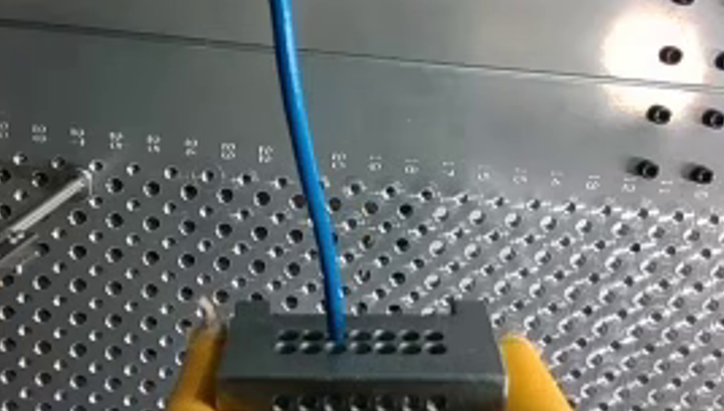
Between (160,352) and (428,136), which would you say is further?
(160,352)

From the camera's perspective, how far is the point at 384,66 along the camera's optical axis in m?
0.43

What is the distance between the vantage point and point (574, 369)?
0.48 meters

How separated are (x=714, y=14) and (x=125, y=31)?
30.3 centimetres

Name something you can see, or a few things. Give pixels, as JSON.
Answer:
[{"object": "connector", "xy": [360, 358]}]

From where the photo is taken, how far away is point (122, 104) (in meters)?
0.43

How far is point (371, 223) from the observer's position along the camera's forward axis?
45.2 cm

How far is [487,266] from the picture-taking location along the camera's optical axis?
0.46 metres

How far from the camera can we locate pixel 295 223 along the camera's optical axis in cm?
45.0

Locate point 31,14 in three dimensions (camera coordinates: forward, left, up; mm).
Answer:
(418, 169, 97)

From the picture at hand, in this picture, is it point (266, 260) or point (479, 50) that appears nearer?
point (479, 50)

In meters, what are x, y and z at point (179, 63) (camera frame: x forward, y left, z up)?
(0.427, 0.095, 0.074)

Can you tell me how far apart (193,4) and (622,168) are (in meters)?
0.24

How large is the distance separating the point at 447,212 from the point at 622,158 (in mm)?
99

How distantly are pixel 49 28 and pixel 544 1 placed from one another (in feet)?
0.83

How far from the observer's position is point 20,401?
475 mm

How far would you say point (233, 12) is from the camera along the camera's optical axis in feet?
1.38
